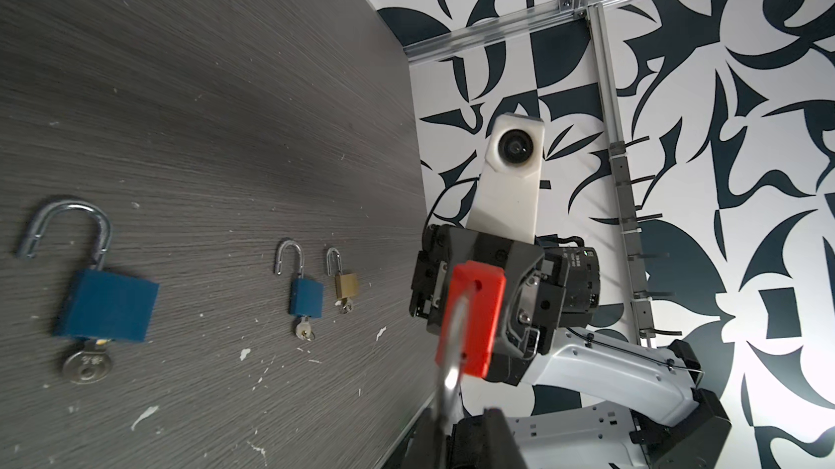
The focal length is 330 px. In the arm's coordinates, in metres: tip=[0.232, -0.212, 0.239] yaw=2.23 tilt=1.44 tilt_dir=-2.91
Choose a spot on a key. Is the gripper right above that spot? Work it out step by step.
Key: at (87, 366)
Going straight down, the gripper lands: left of the picture
Offset right in the picture ~ 0.017 m
Offset up in the picture ~ 0.046 m
Picture right, in the arm's axes = (cos(yaw), sin(yaw)) = (cos(2.23), sin(2.23)) = (-0.612, 0.790)
Picture up, in the arm's axes = (-sin(yaw), cos(yaw)) = (-0.790, -0.612)
Move = offset right * picture right + offset up * picture up = 0.017 * (-0.612, 0.790) + 0.046 * (-0.790, -0.612) = (-0.047, -0.015) m
New position = tip + move = (0.232, -0.212) + (-0.047, -0.015) = (0.185, -0.227) m
Length of the move = sqrt((-0.047)**2 + (-0.015)**2) = 0.049 m
Lined up (within 0.02 m)? 0.049 >= 0.02, so no
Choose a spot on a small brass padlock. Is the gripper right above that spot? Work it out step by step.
Small brass padlock: at (346, 284)
Going straight down, the gripper lands: left of the picture
Offset right in the picture ~ 0.211 m
Offset up in the picture ~ 0.204 m
Picture right, in the arm's axes = (cos(yaw), sin(yaw)) = (cos(2.23), sin(2.23)) = (-0.612, 0.790)
Picture up, in the arm's axes = (-sin(yaw), cos(yaw)) = (-0.790, -0.612)
Move = offset right * picture right + offset up * picture up = 0.211 * (-0.612, 0.790) + 0.204 * (-0.790, -0.612) = (-0.290, 0.042) m
New position = tip + move = (0.232, -0.212) + (-0.290, 0.042) = (-0.058, -0.170) m
Length of the move = sqrt((-0.290)**2 + 0.042**2) = 0.293 m
Lined up (within 0.02 m)? 0.293 >= 0.02, so no
